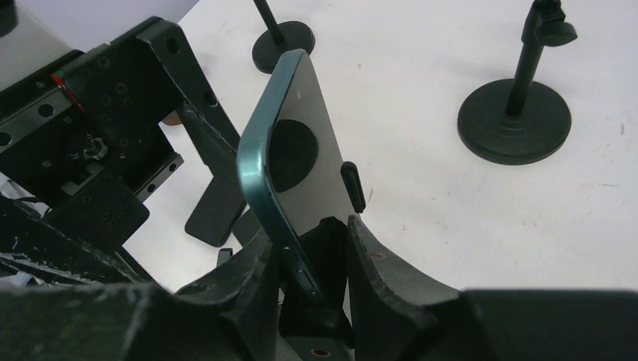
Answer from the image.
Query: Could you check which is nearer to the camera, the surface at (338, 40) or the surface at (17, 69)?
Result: the surface at (17, 69)
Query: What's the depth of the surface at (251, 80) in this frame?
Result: about 547 mm
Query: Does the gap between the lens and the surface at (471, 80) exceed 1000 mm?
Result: no
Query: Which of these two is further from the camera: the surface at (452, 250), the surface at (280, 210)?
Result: the surface at (452, 250)
